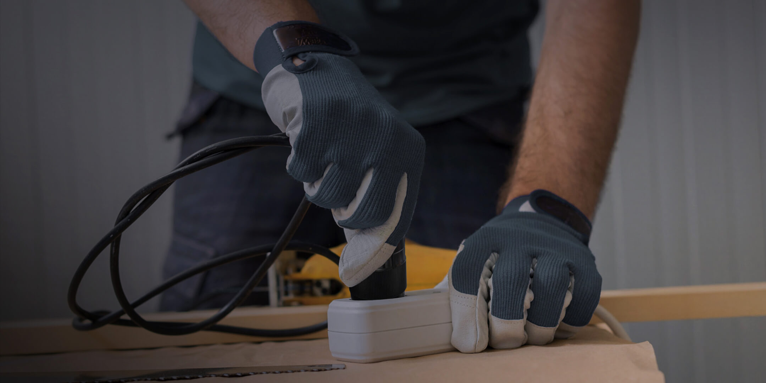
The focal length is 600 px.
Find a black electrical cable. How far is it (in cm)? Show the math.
Location: (242, 294)
Edges: (74, 312), (304, 198)
Apparent size = √((304 - 74)² + (312 - 198)²) = 257 px
True size ≈ 23.7 cm
Depth = focal length × true size / apparent size = 600 × 23.7 / 257 = 55.3 cm
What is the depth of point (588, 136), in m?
0.74
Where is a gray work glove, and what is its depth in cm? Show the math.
Location: (341, 141)
Edges: (288, 21), (391, 251)
Apparent size = √((391 - 288)² + (251 - 21)²) = 252 px
True size ≈ 19.0 cm
Depth = focal length × true size / apparent size = 600 × 19.0 / 252 = 45.2 cm
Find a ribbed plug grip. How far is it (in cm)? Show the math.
Location: (384, 279)
Edges: (354, 299), (406, 260)
Apparent size = √((406 - 354)² + (299 - 260)²) = 65 px
True size ≈ 5.2 cm
Depth = focal length × true size / apparent size = 600 × 5.2 / 65 = 48.0 cm
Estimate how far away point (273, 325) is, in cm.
66.0
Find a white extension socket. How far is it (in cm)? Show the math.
Location: (390, 327)
Edges: (328, 333), (451, 319)
Apparent size = √((451 - 328)² + (333 - 319)²) = 124 px
True size ≈ 9.4 cm
Depth = focal length × true size / apparent size = 600 × 9.4 / 124 = 45.5 cm
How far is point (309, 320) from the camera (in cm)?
66.3
